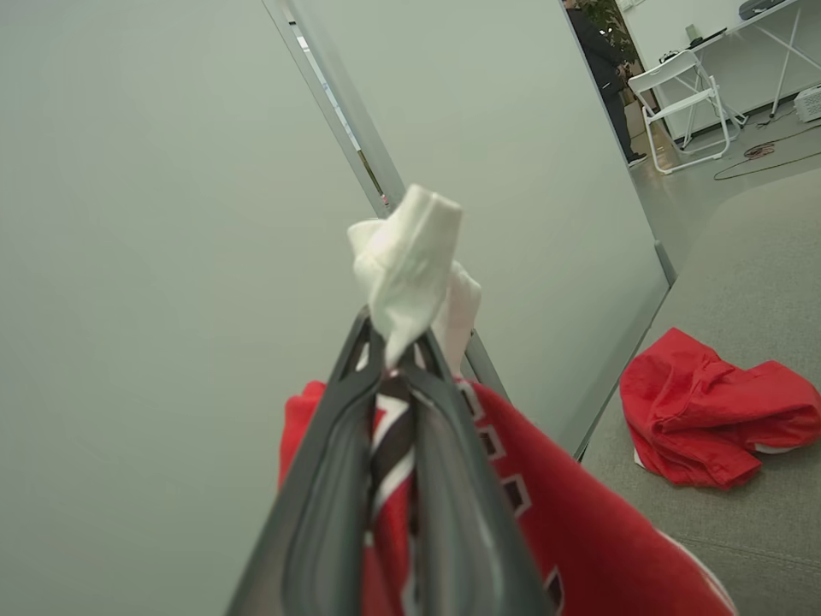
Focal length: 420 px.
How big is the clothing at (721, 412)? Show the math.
Physical size ≈ 13.3 cm
Endpoints: (697, 485), (736, 367)
Size in the image = √((736 − 697)² + (485 − 367)²) = 124 px
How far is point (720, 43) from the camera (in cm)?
314.9
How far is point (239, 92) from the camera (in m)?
0.585
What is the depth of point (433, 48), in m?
0.870
